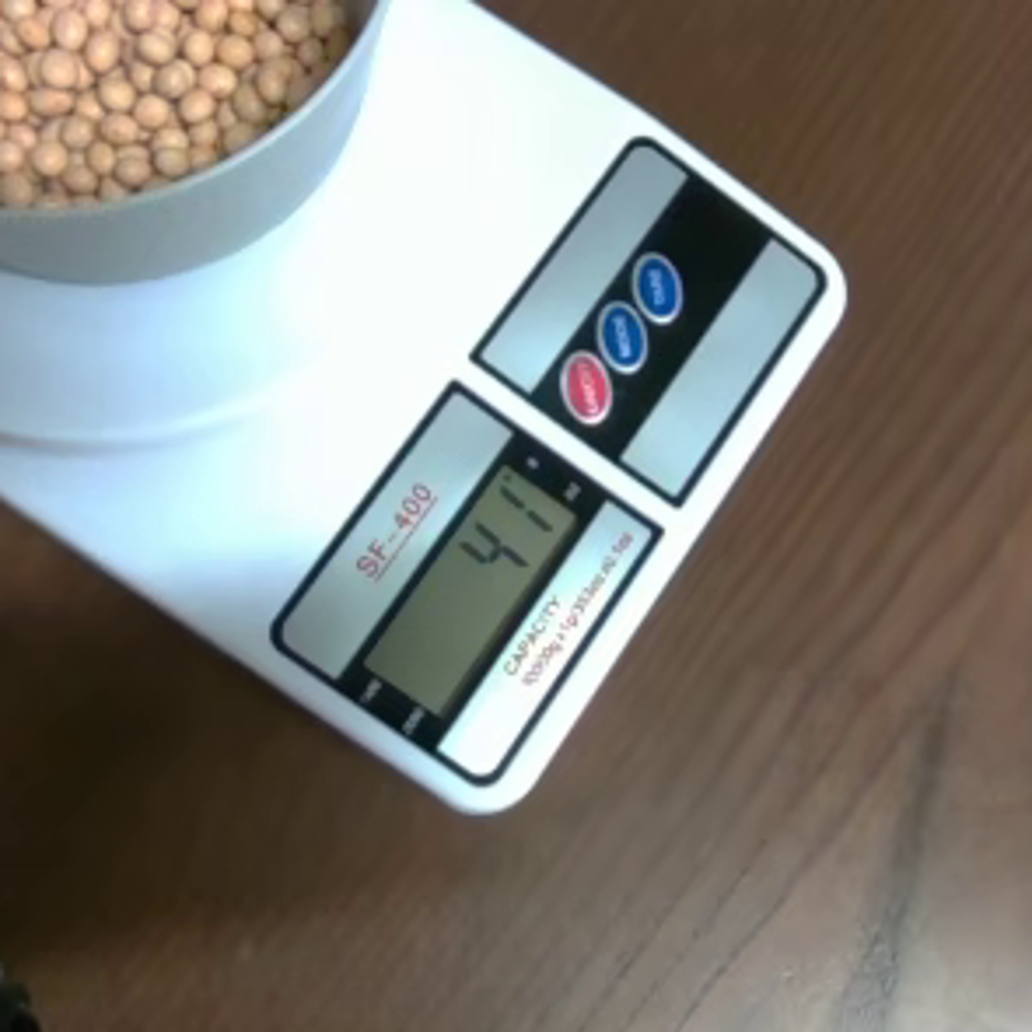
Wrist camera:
Give your best guess for how wide the display at (491, 564) is. Answer in centimetres. Tell me briefly.
Approximately 1.9 centimetres.

How far from the camera would you say the display at (491, 564) is, in centimetres? Tell me briefly.
Looks like 23.6 centimetres.

Length of the display at (491, 564), in centimetres? Tell me briefly.
I'd guess 5.2 centimetres.

